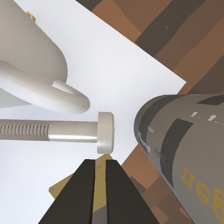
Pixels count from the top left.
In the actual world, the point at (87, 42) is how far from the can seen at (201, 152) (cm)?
12.4 centimetres

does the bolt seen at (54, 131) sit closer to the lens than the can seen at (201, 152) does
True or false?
false

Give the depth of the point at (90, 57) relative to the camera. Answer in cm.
12.0 centimetres

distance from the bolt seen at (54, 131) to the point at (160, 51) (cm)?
12.6 centimetres

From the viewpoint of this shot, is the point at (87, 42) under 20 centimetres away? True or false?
true

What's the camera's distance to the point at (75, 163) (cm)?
13.4 centimetres

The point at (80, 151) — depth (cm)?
13.3 centimetres

